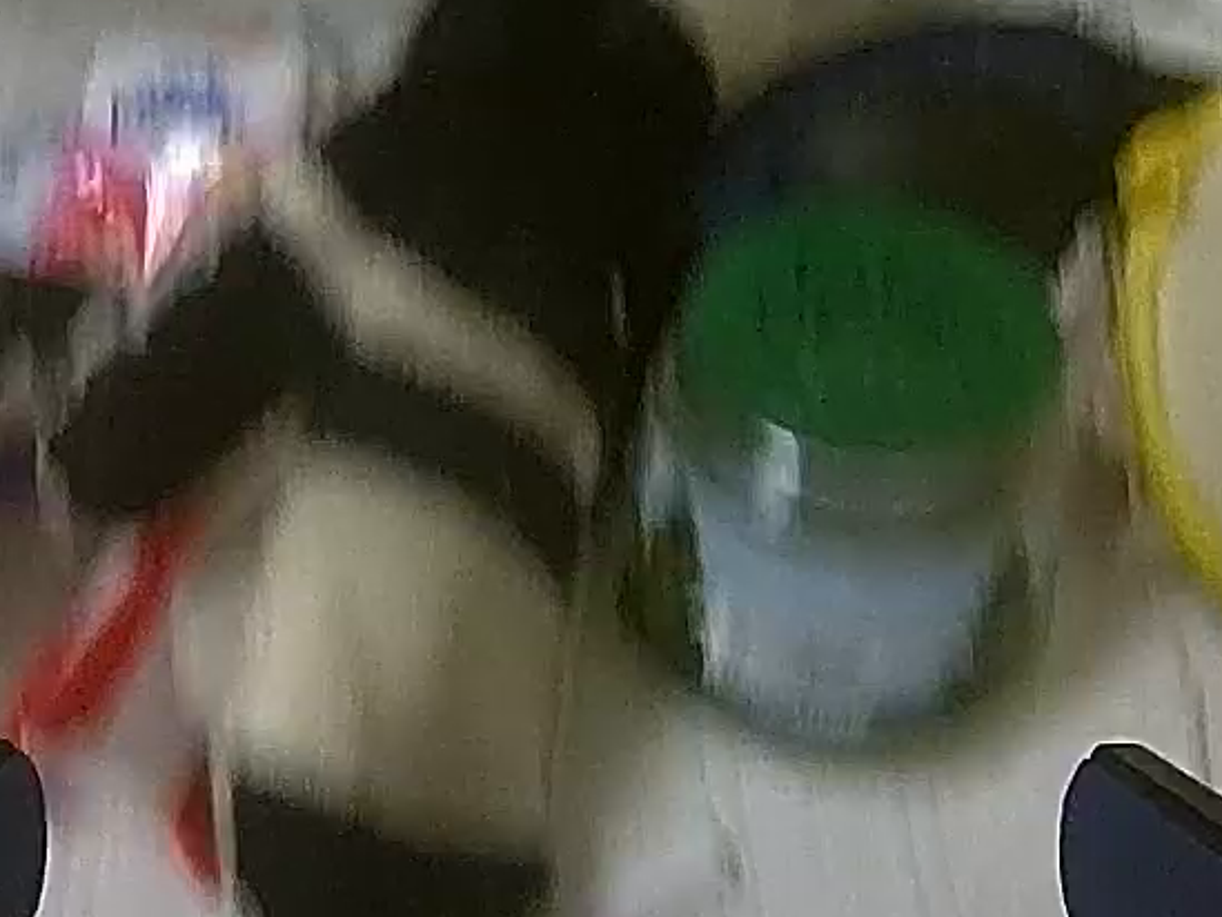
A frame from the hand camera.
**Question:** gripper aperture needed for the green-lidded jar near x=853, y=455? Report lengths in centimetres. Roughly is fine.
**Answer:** 7cm

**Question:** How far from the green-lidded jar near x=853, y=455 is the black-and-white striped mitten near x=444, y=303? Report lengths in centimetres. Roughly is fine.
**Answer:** 7cm

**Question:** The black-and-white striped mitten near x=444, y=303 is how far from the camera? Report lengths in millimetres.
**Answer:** 254mm

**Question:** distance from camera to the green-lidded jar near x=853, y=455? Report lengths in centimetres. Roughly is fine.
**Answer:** 25cm

